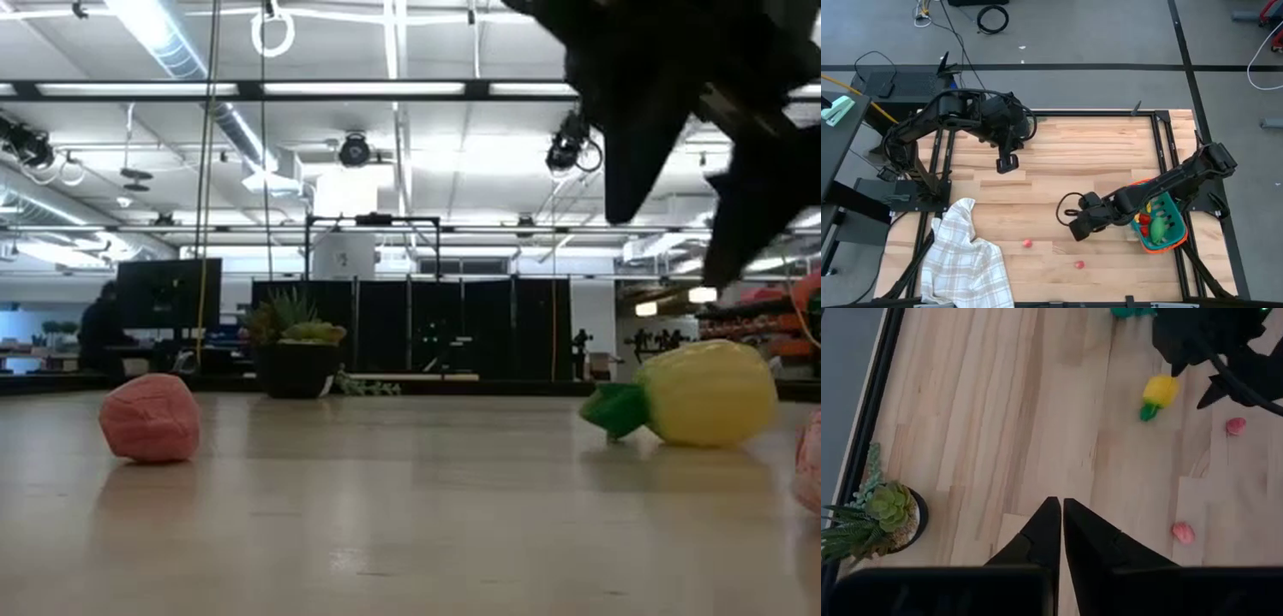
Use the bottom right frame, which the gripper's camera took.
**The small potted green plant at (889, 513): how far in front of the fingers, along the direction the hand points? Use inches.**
9 in

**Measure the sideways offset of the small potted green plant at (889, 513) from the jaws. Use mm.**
213 mm left

